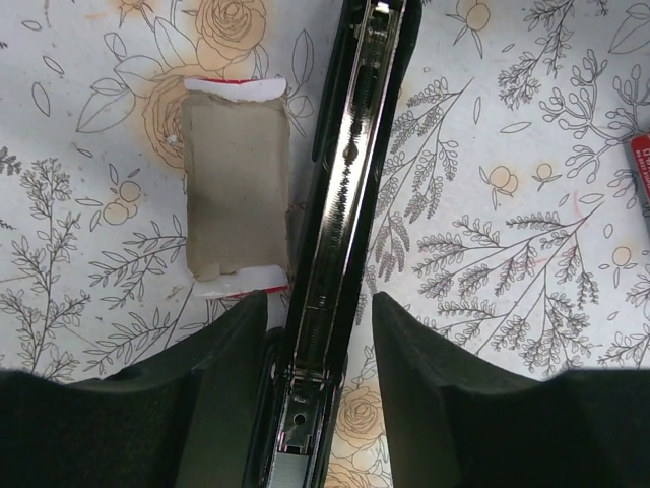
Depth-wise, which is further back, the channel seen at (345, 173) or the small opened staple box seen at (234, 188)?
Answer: Comparing the small opened staple box seen at (234, 188) and the channel seen at (345, 173), the more distant object is the small opened staple box.
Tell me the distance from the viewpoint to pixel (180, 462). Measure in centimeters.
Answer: From the lens, pixel (180, 462) is about 6.6 cm away.
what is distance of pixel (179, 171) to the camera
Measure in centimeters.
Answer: The depth of pixel (179, 171) is 15.5 cm.
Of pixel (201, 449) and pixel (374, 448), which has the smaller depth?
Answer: Of pixel (374, 448) and pixel (201, 449), the one nearer the lens is pixel (201, 449).
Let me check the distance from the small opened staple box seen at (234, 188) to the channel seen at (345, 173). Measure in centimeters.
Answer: distance from the small opened staple box seen at (234, 188) to the channel seen at (345, 173) is roughly 4.8 cm
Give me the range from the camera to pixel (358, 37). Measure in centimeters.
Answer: The range from the camera to pixel (358, 37) is 13.2 cm.
